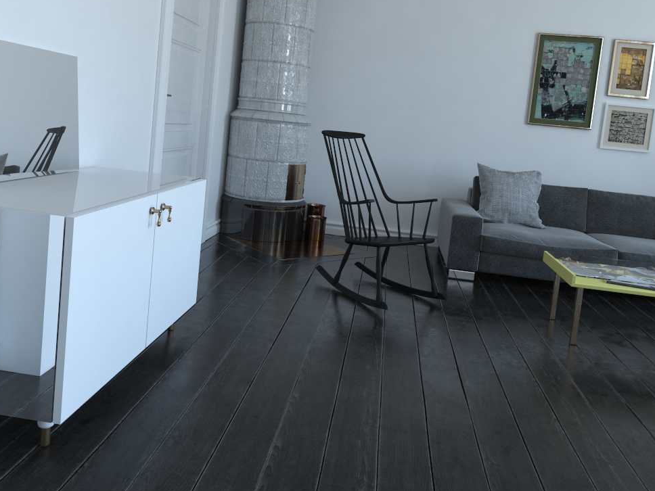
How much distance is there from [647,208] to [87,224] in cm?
460

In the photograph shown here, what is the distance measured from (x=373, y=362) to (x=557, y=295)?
1509 millimetres

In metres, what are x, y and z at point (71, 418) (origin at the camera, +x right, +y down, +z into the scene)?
(-0.86, 0.57, 2.08)

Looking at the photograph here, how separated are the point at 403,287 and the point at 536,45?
2.69 m

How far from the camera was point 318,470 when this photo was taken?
6.37 feet

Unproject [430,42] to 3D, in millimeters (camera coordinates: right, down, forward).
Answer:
(936, -1828, 5215)

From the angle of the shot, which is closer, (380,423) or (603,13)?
(380,423)

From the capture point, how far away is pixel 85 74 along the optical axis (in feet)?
8.71

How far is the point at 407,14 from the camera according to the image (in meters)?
5.19

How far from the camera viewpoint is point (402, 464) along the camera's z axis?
2024mm

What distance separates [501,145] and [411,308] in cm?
236

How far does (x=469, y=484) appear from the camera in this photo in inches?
77.0

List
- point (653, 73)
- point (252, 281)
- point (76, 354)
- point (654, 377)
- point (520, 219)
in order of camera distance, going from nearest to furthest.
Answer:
1. point (76, 354)
2. point (654, 377)
3. point (252, 281)
4. point (520, 219)
5. point (653, 73)

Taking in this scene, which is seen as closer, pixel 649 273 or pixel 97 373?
pixel 97 373

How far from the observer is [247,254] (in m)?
4.55

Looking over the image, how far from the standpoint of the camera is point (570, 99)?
5.19m

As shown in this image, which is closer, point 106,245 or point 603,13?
point 106,245

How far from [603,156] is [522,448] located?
384 cm

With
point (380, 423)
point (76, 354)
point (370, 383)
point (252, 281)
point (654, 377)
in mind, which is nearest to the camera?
point (76, 354)

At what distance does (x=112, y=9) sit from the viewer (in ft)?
9.17

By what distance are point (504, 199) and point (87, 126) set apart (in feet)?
10.6

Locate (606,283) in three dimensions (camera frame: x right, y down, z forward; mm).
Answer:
(1500, 198, 3254)

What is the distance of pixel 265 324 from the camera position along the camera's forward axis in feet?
10.3
